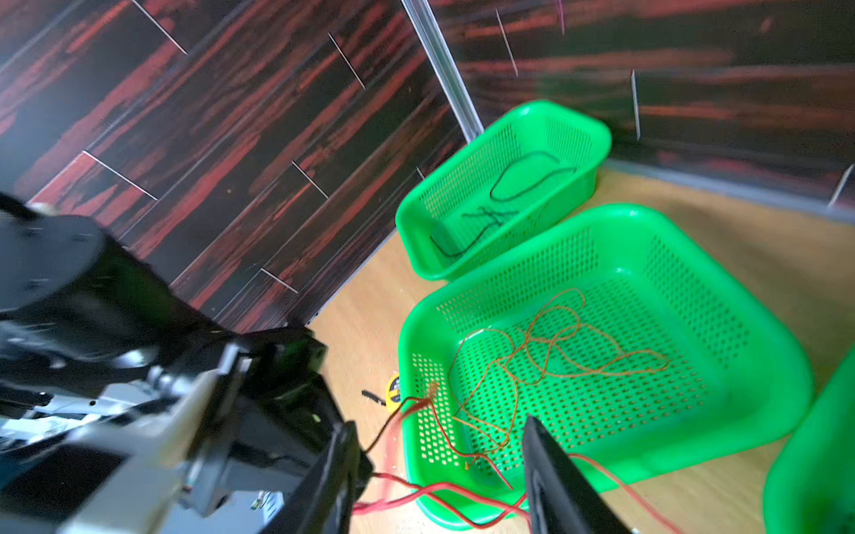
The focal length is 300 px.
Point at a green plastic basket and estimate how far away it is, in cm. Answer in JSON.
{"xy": [512, 184], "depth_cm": 64.2}
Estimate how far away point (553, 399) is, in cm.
38.3
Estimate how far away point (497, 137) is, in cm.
63.1
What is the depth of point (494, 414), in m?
0.411
